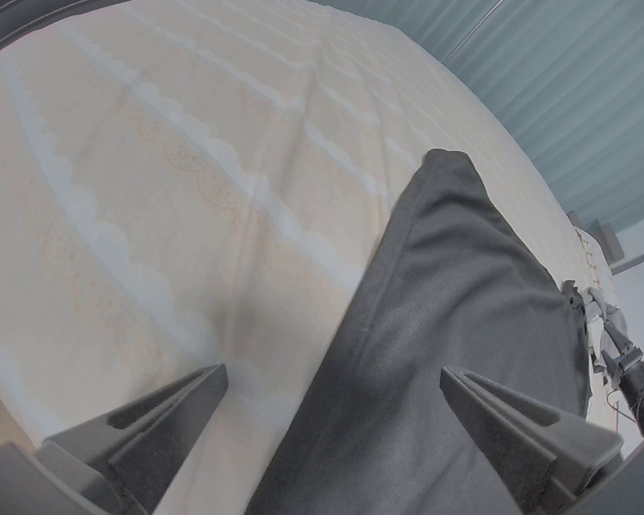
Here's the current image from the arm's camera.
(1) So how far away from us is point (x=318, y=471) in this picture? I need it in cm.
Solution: 8.0
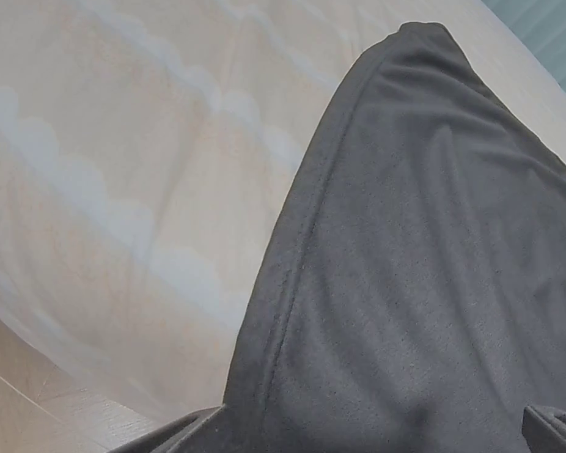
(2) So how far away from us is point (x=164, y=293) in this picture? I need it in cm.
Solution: 11.4
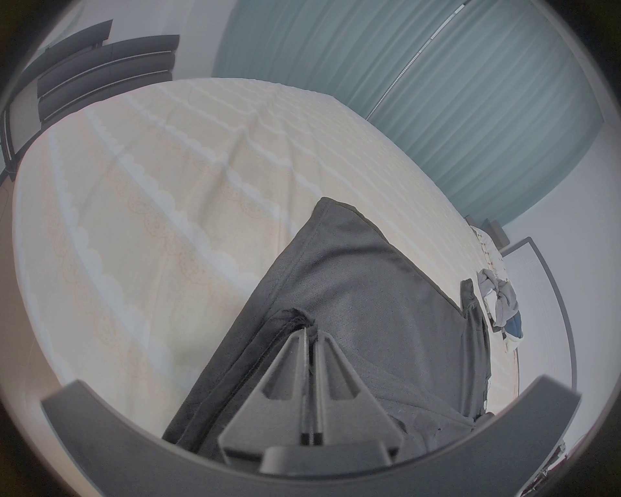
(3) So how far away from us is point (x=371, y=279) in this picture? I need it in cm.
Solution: 17.5
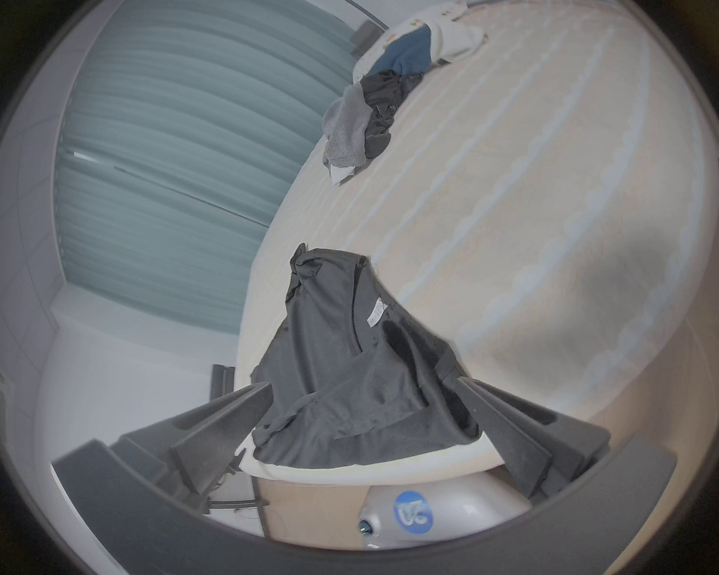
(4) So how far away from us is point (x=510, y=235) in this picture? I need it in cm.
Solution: 12.8
